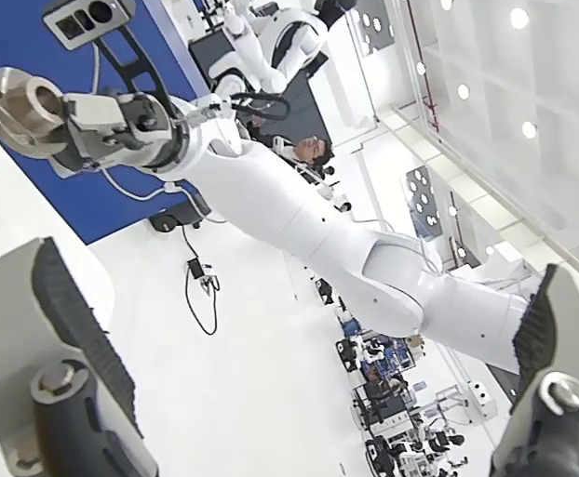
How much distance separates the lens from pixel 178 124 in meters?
0.418

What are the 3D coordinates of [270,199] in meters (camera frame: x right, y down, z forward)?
(-0.021, -0.043, 0.505)

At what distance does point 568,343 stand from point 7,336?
110 millimetres

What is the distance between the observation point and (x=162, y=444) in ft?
5.685

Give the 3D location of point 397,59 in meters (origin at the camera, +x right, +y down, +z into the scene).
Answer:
(1.517, -2.498, 6.186)

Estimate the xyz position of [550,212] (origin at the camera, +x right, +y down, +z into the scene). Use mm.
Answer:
(3249, -329, 5316)

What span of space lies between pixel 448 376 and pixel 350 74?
4123 mm

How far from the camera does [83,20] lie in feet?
1.184

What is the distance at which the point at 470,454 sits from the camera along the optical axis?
16.074 ft

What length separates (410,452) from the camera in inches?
189.25

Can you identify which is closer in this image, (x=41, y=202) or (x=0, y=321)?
(x=0, y=321)

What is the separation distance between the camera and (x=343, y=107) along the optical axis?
6.119 m

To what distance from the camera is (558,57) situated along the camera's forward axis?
441.9 cm

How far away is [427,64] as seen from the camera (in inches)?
245.46

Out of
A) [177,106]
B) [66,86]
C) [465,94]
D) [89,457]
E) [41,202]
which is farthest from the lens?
[465,94]

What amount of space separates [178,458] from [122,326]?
584 mm

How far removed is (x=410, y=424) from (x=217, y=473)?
356.7 centimetres

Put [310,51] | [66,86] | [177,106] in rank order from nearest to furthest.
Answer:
1. [177,106]
2. [66,86]
3. [310,51]

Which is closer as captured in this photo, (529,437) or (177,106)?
(529,437)

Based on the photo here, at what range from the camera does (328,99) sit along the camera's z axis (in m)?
6.037

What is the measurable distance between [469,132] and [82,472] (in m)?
6.761

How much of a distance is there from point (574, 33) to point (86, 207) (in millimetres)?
4863

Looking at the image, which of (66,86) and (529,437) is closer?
(529,437)
